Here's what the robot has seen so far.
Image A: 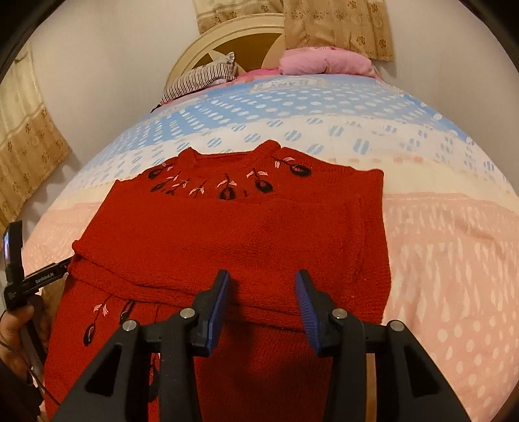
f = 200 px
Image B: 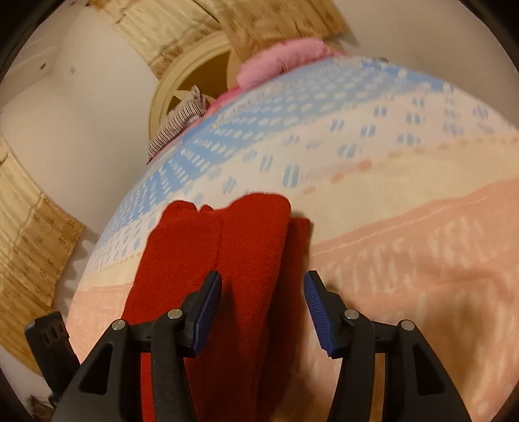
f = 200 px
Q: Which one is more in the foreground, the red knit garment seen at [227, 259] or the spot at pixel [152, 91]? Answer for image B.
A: the red knit garment seen at [227, 259]
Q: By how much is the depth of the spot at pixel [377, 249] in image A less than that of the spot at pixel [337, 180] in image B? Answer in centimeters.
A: 6.0 cm
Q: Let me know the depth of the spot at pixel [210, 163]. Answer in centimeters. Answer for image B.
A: 42.2 cm
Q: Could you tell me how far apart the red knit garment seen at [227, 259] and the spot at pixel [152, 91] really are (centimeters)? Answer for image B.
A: 193.3 cm
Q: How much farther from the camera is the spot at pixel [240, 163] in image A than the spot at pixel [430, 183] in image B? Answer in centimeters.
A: 13.9 cm
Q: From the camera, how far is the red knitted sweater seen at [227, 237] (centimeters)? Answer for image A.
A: 15.9 cm
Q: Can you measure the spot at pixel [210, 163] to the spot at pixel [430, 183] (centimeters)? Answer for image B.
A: 40.8 cm
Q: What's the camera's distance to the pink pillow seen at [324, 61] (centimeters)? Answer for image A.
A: 76.7 cm
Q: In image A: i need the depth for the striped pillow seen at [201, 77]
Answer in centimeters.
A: 112.9 cm
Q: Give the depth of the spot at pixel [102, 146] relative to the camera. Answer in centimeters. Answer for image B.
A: 165.8 cm
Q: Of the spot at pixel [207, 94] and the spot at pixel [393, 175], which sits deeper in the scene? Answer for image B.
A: the spot at pixel [207, 94]
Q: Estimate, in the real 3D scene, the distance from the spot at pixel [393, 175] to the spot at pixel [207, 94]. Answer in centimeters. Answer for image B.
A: 165.2 cm
